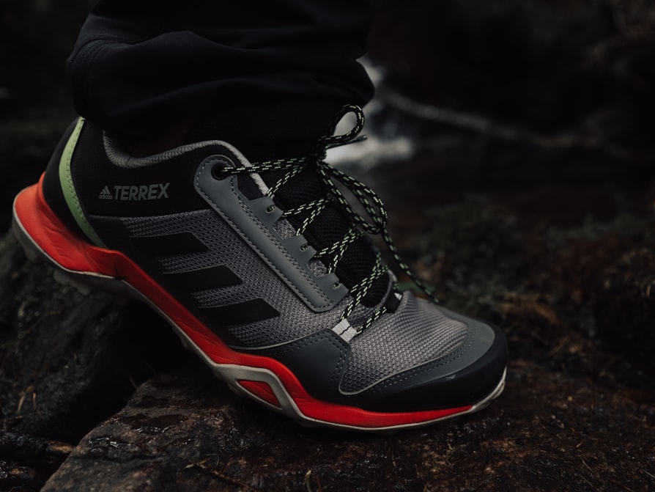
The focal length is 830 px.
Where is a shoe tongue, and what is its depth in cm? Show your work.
Position in the image: (330, 231)
Endpoints: (275, 171), (382, 297)
Apparent span = sqrt((382 - 275)**2 + (297 - 171)**2) = 165 px
Actual span ~ 9.4 cm
Distance from the camera = focal length * actual span / apparent span = 830 * 9.4 / 165 = 47.3 cm
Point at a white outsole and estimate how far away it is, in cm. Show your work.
Position in the image: (221, 370)
Endpoints: (16, 238), (474, 410)
Apparent span = sqrt((474 - 16)**2 + (410 - 238)**2) = 489 px
Actual span ~ 28.4 cm
Distance from the camera = focal length * actual span / apparent span = 830 * 28.4 / 489 = 48.2 cm
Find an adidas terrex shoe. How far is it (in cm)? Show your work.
Position in the image: (262, 276)
Endpoints: (46, 170), (497, 394)
Apparent span = sqrt((497 - 46)**2 + (394 - 170)**2) = 504 px
Actual span ~ 27.8 cm
Distance from the camera = focal length * actual span / apparent span = 830 * 27.8 / 504 = 45.8 cm
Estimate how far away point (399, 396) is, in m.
0.452
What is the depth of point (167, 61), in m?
0.421
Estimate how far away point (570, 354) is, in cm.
57.8
